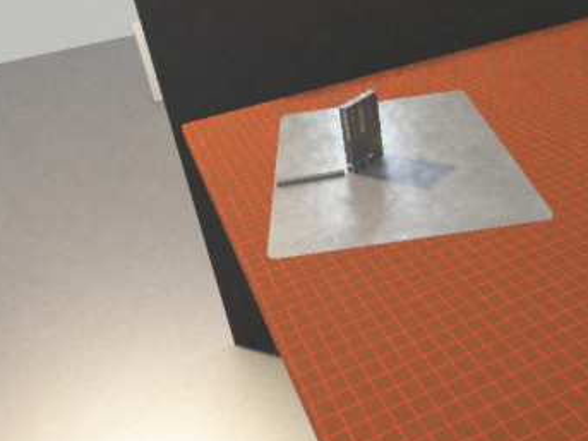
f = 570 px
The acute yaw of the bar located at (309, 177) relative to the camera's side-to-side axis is 2°.
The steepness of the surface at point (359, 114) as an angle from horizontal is 89°.
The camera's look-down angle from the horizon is 32°.
